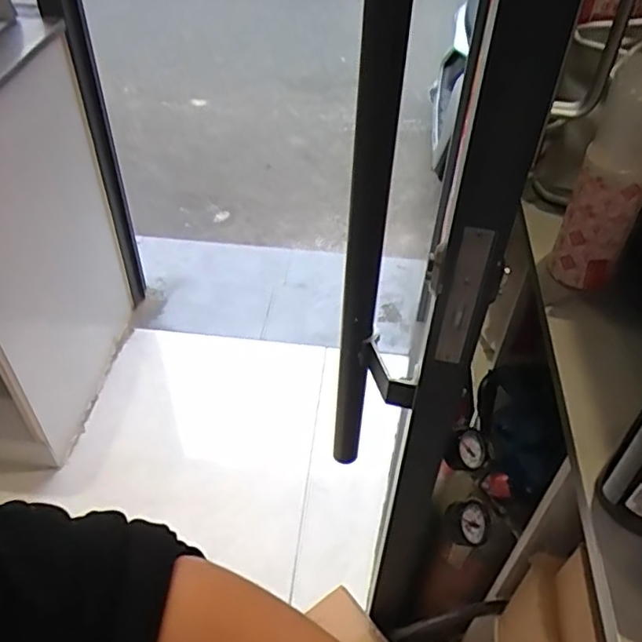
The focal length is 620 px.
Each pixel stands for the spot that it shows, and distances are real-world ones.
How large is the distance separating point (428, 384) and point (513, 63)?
12.86 inches

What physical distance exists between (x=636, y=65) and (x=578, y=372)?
10.95 inches

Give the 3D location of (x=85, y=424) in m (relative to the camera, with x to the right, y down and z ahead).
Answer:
(-0.618, 0.271, 1.615)

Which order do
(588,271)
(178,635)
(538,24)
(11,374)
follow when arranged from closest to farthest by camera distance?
(178,635)
(538,24)
(588,271)
(11,374)

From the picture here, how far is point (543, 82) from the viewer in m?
0.435

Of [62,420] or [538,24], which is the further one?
[62,420]

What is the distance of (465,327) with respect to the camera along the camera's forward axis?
22.21 inches

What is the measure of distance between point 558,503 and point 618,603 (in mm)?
182

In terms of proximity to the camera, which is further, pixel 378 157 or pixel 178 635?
pixel 378 157

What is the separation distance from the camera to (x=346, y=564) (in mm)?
1364

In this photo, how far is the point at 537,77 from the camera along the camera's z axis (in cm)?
42.9

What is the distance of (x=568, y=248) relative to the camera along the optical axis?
64.3cm

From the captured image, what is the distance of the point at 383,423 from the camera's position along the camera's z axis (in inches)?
53.02

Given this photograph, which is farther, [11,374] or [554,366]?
[11,374]

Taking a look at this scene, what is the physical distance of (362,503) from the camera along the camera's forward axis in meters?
1.381

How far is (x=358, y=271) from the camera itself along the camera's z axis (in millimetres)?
656

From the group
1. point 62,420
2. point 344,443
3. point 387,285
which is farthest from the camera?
point 387,285

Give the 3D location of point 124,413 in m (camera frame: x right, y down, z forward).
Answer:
(-0.515, 0.242, 1.614)

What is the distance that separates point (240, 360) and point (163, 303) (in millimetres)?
365

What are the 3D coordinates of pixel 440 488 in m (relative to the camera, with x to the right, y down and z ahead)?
(0.173, 0.242, 0.889)

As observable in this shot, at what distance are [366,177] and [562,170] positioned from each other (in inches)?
12.33

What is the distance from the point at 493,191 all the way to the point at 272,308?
1432mm

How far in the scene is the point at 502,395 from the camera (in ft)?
2.755
